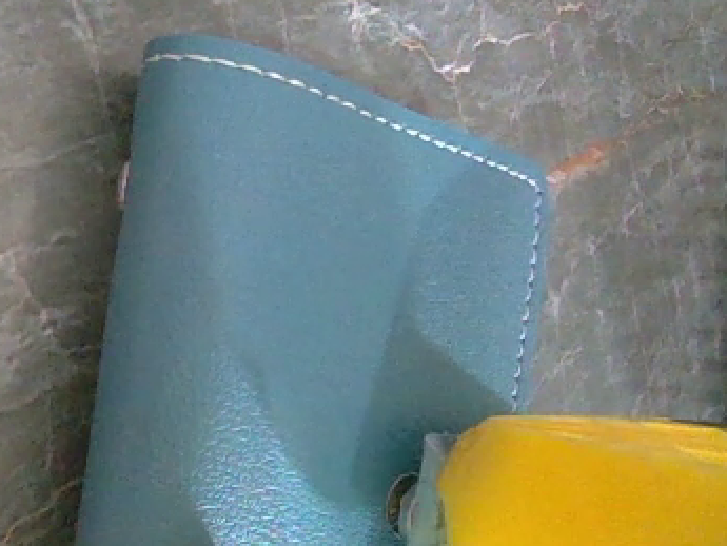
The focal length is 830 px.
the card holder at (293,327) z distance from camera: 9.6 centimetres
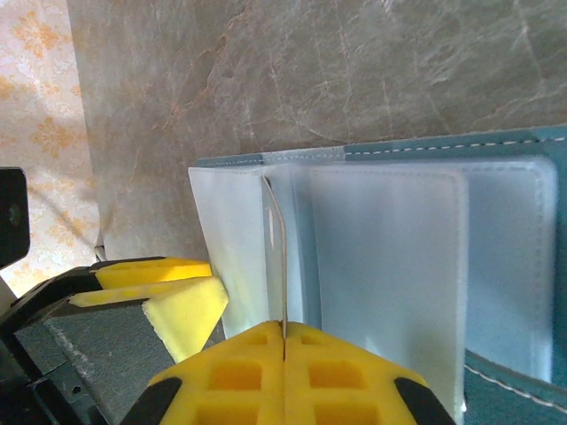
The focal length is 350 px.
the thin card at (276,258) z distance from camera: 12.2 centimetres
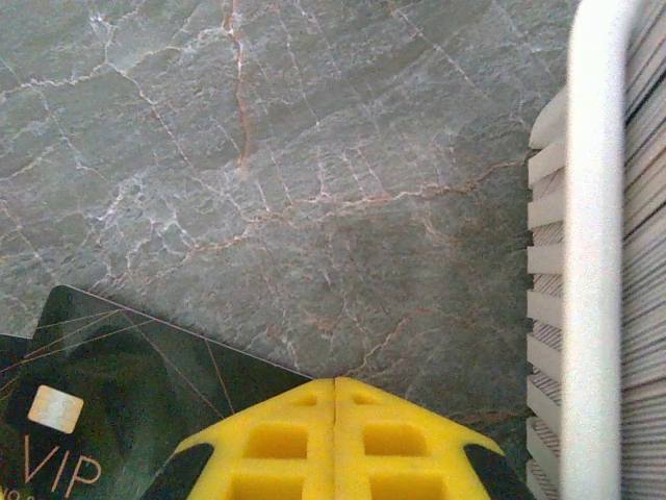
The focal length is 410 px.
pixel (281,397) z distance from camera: 8.1 centimetres
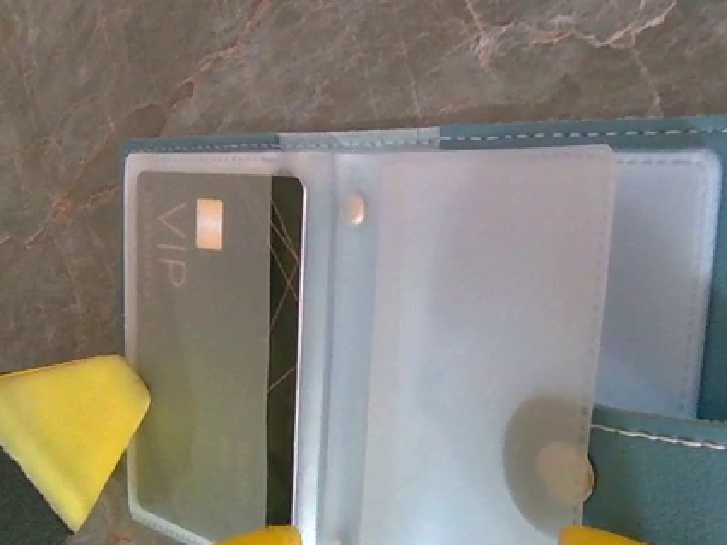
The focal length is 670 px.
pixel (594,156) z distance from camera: 9.9 centimetres
